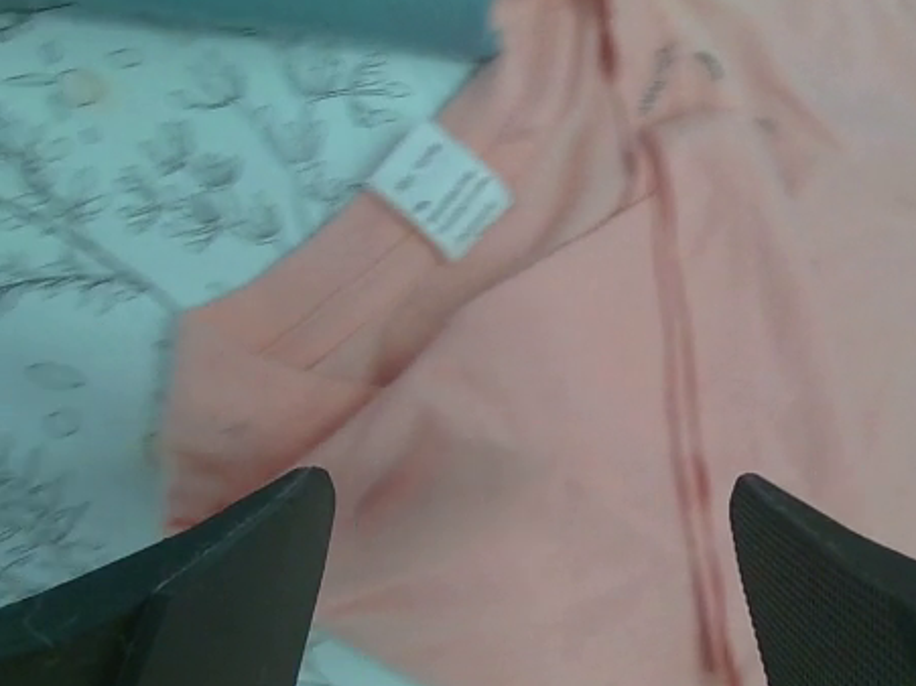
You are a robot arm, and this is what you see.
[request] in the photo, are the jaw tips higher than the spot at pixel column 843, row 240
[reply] No.
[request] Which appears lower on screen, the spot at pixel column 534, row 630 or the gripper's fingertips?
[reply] In the photo, the spot at pixel column 534, row 630 appears lower than the gripper's fingertips.
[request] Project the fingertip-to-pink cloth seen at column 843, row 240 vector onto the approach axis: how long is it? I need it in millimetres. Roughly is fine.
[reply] Close to 145 mm.
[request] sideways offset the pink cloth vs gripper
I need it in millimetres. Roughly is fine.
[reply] It comes to 113 mm right.
